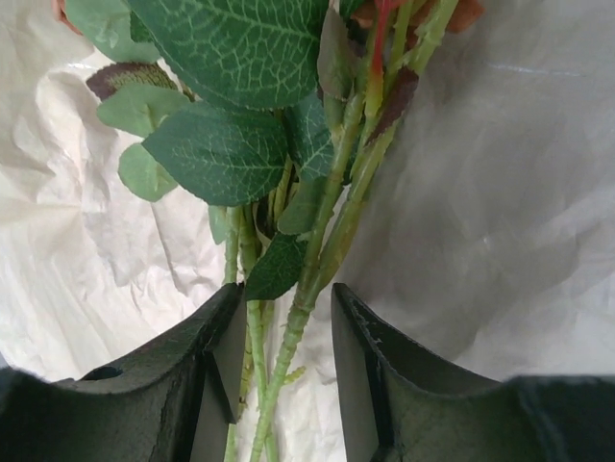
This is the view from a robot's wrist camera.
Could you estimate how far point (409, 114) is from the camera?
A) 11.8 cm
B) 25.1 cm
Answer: A
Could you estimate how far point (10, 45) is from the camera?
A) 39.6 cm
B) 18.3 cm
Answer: B
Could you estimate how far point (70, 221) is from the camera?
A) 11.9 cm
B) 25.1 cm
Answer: B
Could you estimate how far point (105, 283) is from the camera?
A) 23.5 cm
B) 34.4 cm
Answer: A
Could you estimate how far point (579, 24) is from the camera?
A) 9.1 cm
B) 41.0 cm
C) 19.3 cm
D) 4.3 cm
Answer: A
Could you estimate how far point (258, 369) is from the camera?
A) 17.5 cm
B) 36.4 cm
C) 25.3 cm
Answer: A
